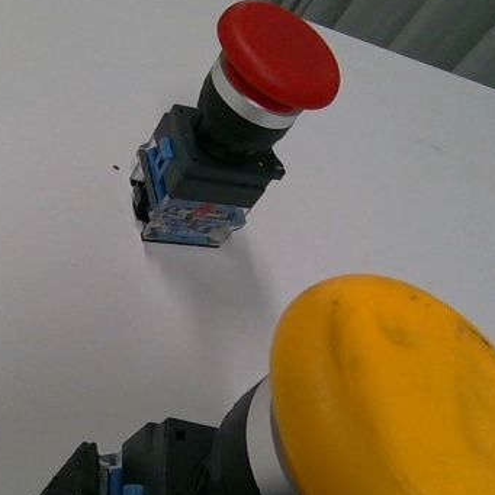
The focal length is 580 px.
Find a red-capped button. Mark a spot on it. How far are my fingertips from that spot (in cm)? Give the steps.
Where the fingertips would meet: pixel (210, 463), depth: about 10.0 cm
Red-capped button: pixel (277, 61), depth: about 14.9 cm
Ahead = object depth - fingertip depth = 14.9 - 10.0 = 4.9 cm
Right of the fingertips: about 2.1 cm
Down from the fingertips: about -9.3 cm
Distance = sqrt(ahead^2 + right^2 + down^2) = sqrt(4.9^2 + 2.1^2 + (-9.3)^2) = 10.7 cm
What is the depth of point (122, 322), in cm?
18.1
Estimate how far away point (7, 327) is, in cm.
16.5
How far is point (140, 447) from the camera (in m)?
0.098
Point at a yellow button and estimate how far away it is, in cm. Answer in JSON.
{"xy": [417, 443], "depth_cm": 6.1}
